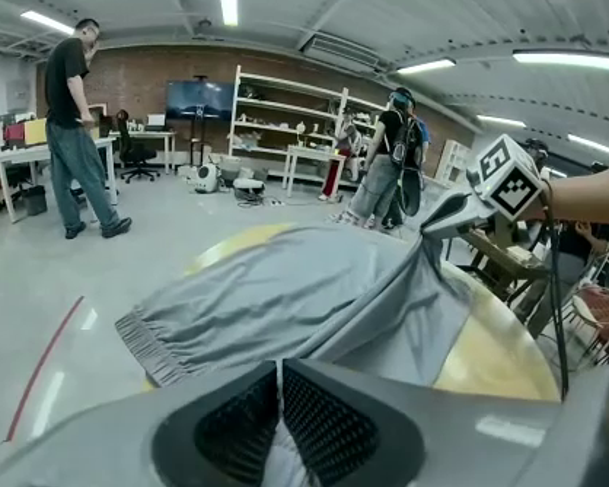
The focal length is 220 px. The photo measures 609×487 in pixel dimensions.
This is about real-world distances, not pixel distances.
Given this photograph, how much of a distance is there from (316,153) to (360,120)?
1.648 meters

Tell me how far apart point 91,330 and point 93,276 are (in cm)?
47.9

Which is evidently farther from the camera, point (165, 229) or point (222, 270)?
point (165, 229)

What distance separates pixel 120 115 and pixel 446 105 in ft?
22.409

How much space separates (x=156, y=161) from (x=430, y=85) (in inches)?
242.32

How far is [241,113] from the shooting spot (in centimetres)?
369.4

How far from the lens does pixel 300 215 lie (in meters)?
2.774

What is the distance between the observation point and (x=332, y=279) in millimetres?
324

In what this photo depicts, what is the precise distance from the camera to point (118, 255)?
50.37 inches

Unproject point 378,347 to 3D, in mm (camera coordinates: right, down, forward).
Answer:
(84, 115, 228)

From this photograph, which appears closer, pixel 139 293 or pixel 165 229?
pixel 139 293

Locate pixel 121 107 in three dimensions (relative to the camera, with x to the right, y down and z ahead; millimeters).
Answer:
(-3454, -2759, 3037)

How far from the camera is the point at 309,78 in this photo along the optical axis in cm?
391.2

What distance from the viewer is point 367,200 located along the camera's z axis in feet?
7.554

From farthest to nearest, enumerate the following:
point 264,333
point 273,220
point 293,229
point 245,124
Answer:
point 245,124, point 273,220, point 293,229, point 264,333

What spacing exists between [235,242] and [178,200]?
8.468 ft

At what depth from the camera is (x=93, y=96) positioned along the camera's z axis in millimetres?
2712

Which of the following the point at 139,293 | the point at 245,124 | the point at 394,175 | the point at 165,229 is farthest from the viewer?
the point at 245,124

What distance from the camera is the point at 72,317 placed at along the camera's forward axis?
74.5 centimetres

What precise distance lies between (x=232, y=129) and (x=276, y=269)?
3.997 meters

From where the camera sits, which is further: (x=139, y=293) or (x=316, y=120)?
(x=316, y=120)

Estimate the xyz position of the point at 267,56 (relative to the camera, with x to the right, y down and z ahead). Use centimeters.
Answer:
(-60.6, -365.2, 351.3)

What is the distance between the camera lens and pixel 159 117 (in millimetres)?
3233
